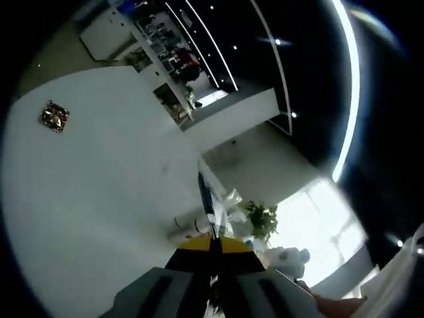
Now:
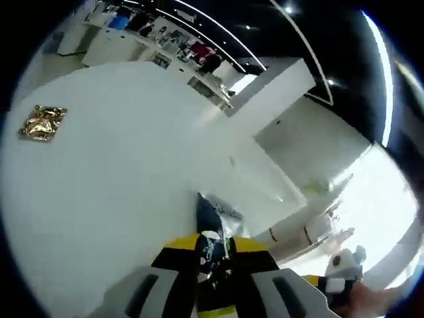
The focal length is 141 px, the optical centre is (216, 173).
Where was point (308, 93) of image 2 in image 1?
[270, 120]
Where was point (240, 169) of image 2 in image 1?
[171, 177]
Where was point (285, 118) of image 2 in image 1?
[240, 140]
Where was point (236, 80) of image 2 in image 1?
[207, 93]
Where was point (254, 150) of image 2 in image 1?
[195, 164]
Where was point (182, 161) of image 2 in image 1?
[128, 164]
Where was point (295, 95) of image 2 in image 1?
[257, 119]
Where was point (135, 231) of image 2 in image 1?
[97, 196]
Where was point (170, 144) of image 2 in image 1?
[124, 152]
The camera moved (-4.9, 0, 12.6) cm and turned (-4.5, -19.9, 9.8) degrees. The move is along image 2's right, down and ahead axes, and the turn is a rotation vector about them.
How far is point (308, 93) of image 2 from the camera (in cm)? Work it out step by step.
Match in image 1: (270, 120)
Lens distortion: too large to triangulate
Depth by eye ≈ 250.8 cm
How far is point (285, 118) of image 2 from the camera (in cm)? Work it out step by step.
Match in image 1: (240, 140)
Lens distortion: too large to triangulate
Depth by eye ≈ 289.7 cm
